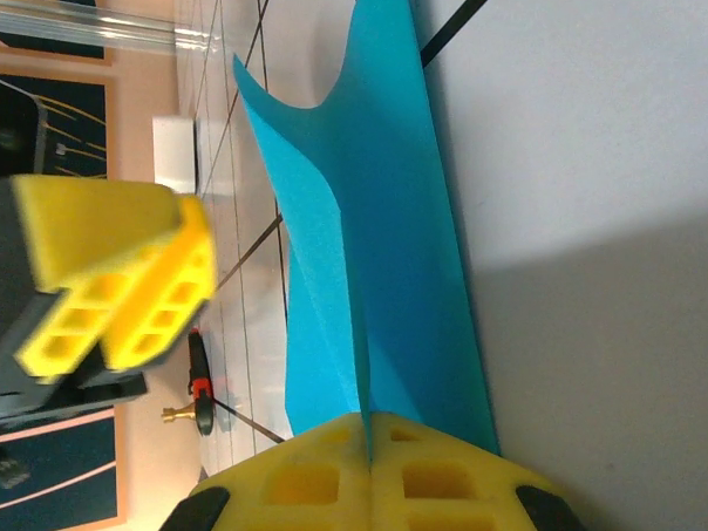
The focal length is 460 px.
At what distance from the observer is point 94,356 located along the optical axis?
0.16 metres

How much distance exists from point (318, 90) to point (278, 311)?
101 millimetres

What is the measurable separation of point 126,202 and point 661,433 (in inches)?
5.08

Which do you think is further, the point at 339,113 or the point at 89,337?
the point at 89,337

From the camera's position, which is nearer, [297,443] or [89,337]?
[297,443]

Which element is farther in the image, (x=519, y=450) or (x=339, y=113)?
(x=339, y=113)

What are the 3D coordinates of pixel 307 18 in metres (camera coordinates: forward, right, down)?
(0.161, -0.016, -0.086)

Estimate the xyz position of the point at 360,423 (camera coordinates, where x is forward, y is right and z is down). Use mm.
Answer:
(84, 1, 29)

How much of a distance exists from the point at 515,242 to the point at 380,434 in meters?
0.04

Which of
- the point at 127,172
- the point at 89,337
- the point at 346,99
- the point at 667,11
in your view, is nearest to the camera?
the point at 667,11

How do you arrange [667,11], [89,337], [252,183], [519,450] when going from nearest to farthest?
[667,11]
[519,450]
[89,337]
[252,183]

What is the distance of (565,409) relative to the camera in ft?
0.22

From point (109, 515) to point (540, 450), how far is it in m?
0.75

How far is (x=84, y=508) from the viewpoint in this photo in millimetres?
633

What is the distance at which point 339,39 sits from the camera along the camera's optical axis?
13.6 centimetres

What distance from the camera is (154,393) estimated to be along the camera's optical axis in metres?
0.69

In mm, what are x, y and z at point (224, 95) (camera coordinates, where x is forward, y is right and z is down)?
(329, -92, -121)

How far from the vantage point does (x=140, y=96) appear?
2.503 ft

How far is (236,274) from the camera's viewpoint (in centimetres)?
31.5

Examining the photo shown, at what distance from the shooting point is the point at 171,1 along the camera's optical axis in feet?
2.42

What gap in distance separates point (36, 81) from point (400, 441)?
86.1 cm

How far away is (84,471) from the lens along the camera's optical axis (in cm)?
64.0

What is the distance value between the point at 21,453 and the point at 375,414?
728 millimetres
